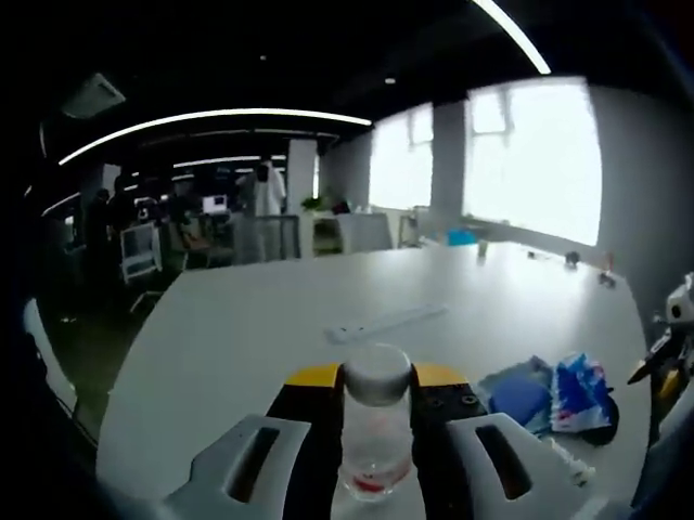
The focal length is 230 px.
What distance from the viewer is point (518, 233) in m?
2.057

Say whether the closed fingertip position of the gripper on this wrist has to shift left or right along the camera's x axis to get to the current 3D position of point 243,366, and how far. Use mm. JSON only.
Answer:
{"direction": "left", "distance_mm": 199}

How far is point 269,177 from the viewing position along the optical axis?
2.156 m

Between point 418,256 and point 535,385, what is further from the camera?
point 418,256

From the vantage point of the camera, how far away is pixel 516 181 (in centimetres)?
202.9

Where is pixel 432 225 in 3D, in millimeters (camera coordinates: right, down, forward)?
(721, -456, 2533)

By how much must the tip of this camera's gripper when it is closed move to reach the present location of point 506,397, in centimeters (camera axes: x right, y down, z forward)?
(19.4, 13.2, 11.5)

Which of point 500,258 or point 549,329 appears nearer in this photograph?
point 549,329

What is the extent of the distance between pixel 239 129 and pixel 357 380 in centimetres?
527.6

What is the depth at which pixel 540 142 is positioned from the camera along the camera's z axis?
163.7 centimetres

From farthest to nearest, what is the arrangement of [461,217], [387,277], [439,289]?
1. [461,217]
2. [387,277]
3. [439,289]

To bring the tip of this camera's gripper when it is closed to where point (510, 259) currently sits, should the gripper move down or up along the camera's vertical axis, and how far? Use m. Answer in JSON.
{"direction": "up", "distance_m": 0.086}

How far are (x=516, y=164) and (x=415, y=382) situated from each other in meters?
2.740

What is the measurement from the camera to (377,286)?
0.674 metres

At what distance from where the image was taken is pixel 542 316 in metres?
0.473

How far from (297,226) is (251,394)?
1201mm

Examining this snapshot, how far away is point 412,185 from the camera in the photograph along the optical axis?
11.677 feet

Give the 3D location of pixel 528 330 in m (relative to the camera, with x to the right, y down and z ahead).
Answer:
(0.364, 0.148, 0.418)

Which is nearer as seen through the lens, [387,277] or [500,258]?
[387,277]

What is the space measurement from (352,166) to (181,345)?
17.329ft

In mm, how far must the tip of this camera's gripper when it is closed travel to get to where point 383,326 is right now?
346

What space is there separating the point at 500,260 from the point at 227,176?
3.205 m

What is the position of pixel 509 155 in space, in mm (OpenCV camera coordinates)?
(1579, -1244, 2027)

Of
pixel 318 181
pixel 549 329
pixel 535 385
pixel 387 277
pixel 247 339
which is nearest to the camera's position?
pixel 535 385

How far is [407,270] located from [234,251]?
3.358 ft

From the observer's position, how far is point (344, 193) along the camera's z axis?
5395 millimetres

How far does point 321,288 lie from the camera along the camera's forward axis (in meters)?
0.645
